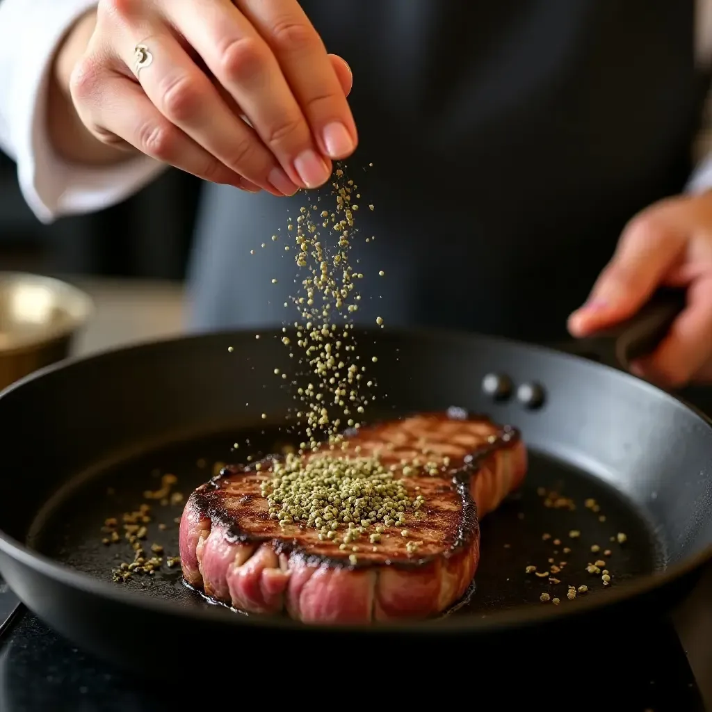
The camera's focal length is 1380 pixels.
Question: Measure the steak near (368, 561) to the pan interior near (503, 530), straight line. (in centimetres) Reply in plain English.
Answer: Somewhere around 10.4 cm.

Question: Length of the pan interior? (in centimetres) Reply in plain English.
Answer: Probably 26.5 cm.

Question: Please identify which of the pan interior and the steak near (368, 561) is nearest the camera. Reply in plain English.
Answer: Closer: the steak

